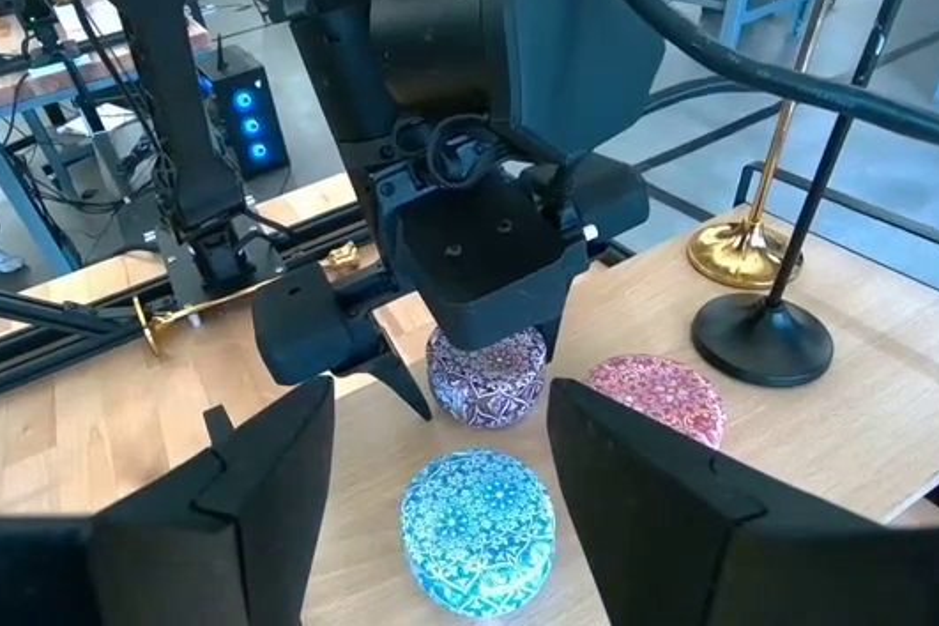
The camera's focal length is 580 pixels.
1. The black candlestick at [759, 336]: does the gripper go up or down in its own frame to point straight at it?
It's down in the gripper's frame.
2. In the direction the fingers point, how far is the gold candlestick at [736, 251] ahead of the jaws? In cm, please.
About 25.7 cm, forward only.
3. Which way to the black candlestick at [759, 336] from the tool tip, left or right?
I'd say right.
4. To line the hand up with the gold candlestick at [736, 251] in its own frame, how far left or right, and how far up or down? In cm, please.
Shift 20.8 cm right and 4.1 cm down.
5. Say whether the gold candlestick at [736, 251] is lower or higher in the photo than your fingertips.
In the photo, the gold candlestick at [736, 251] appears higher than the fingertips.
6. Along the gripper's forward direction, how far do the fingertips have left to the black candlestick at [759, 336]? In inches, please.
Roughly 7.2 in ahead of the tips.
